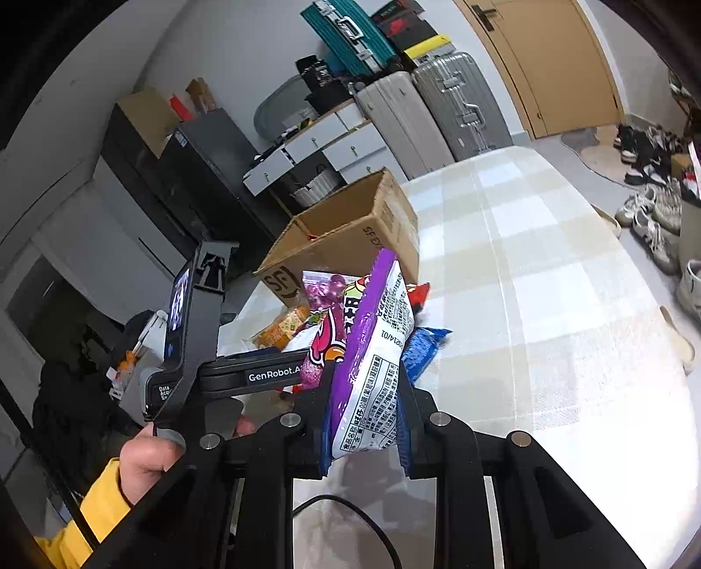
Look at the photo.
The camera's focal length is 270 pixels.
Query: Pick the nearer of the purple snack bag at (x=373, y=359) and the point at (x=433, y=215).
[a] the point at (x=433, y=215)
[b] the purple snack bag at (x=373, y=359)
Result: [b]
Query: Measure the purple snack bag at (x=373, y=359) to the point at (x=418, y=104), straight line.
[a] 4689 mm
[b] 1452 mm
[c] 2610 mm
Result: [b]
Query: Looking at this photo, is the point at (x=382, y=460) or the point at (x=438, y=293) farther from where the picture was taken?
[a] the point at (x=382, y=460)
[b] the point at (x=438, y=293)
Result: [b]
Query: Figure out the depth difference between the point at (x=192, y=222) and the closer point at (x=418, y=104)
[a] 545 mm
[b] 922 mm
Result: [b]
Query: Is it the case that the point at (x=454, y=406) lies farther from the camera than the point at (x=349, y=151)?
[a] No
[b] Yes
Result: [a]
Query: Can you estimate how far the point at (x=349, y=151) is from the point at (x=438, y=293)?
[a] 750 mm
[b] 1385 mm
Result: [b]
